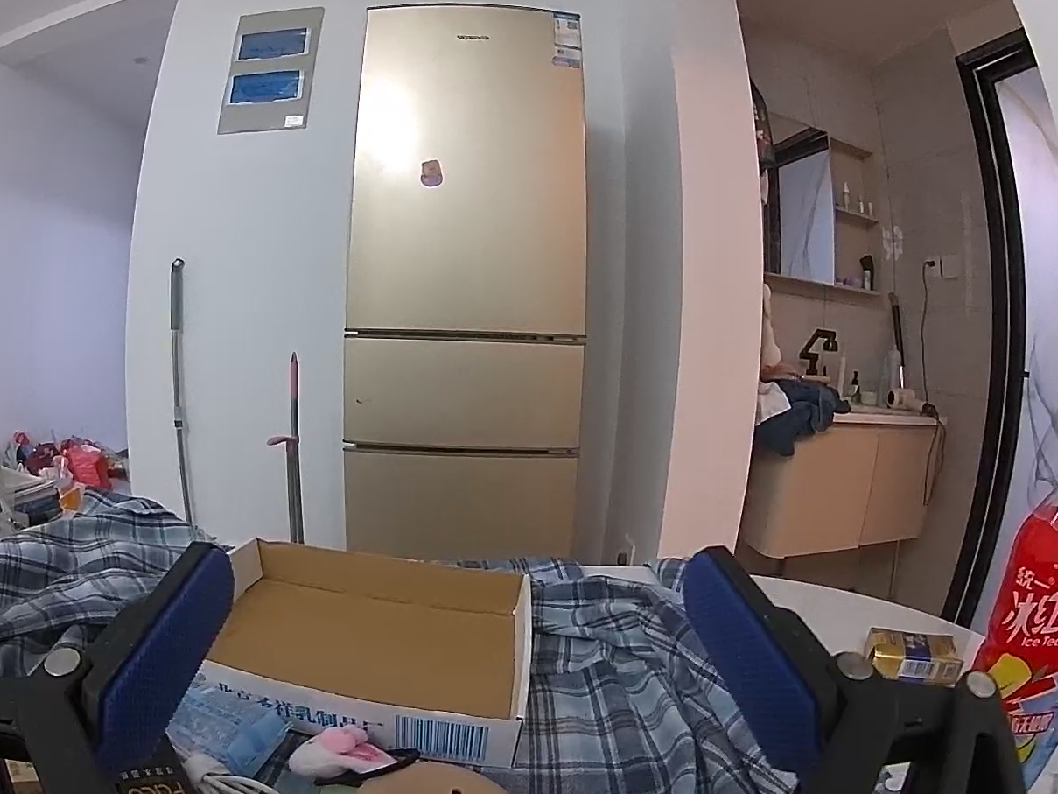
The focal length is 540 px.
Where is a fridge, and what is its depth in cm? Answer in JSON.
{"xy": [467, 228], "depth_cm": 111.3}
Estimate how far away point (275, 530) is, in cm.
170.6
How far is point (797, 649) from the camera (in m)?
0.065
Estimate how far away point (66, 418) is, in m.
2.665
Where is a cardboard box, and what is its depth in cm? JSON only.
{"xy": [395, 647], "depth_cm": 35.8}
